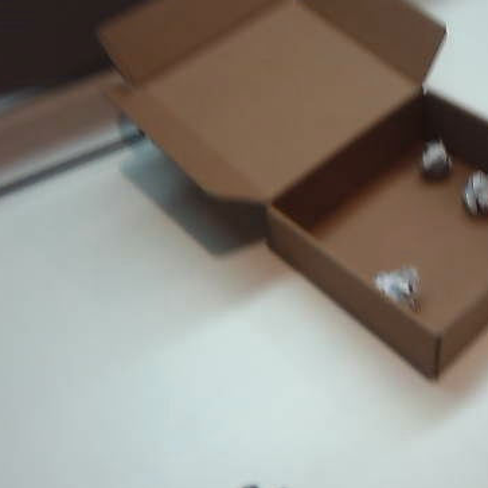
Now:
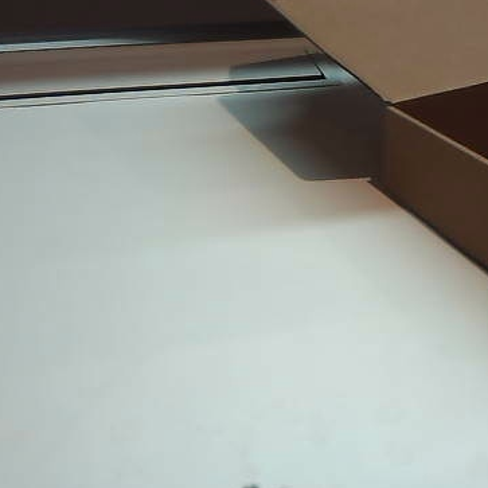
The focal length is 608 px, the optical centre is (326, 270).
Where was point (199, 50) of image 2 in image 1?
[79, 98]
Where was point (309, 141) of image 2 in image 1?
[209, 207]
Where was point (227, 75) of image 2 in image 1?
[117, 132]
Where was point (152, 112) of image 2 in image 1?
[67, 202]
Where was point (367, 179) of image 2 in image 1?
[262, 240]
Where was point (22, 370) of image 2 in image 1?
out of view
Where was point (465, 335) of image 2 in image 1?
[354, 388]
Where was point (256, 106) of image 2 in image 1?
[155, 171]
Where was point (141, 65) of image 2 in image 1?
[33, 134]
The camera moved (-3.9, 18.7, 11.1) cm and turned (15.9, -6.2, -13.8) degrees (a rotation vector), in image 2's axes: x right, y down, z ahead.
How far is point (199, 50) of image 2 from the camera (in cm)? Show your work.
In image 1: (79, 98)
Lens distortion: small
Without the rotation = (79, 98) rotated by (-15.9, 6.2, 13.8) degrees = (187, 231)
Parallax in y = 231 − 50 = 181 px
Pixels from centre = 231 − 270 = -39 px
Depth = (focal length × move down − pixels from centre × move ahead) ÷ parallax = (608 × 18.7 − (-39) × 11.1) ÷ 181 = (11369.6 − (-432.9)) ÷ 181 = 11802.5 ÷ 181 = 65.2 cm
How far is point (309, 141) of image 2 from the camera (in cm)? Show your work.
In image 1: (209, 207)
Lens distortion: small
Without the rotation = (209, 207) rotated by (-15.9, 6.2, 13.8) degrees = (273, 357)
Parallax in y = 357 − 141 = 216 px
Pixels from centre = 357 − 270 = 87 px
Depth = (focal length × move down − pixels from centre × move ahead) ÷ parallax = (608 × 18.7 − 87 × 11.1) ÷ 216 = (11369.6 − 965.7) ÷ 216 = 10403.9 ÷ 216 = 48.2 cm
